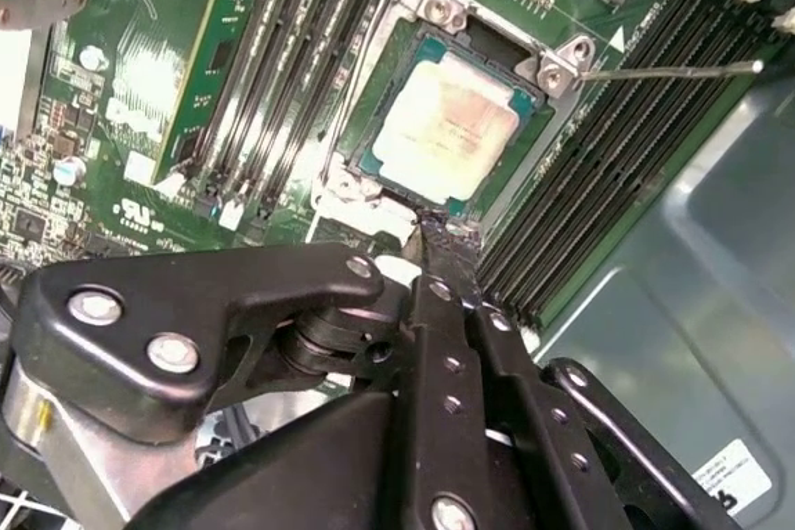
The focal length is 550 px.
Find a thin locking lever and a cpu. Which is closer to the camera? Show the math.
Thin locking lever: at (671, 74), depth ≈ 14.8 cm
Cpu: at (450, 123), depth ≈ 19.5 cm
Depths: 14.8 < 19.5
Answer: thin locking lever
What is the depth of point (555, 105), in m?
0.199
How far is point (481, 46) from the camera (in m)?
0.187
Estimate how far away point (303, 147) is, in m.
0.206
